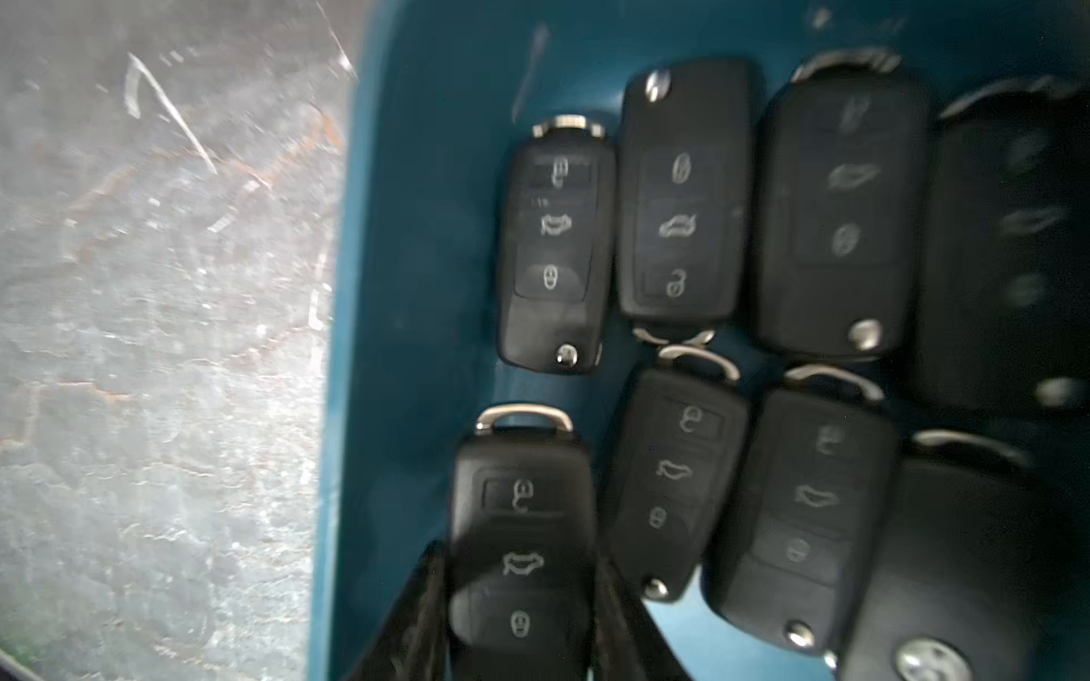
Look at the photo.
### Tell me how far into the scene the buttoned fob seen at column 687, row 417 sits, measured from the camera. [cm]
Maybe 10.0 cm.

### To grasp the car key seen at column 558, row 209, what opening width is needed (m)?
0.032 m wide.

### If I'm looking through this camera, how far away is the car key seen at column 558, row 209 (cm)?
10.5 cm.

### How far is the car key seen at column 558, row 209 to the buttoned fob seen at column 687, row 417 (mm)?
Around 62 mm.

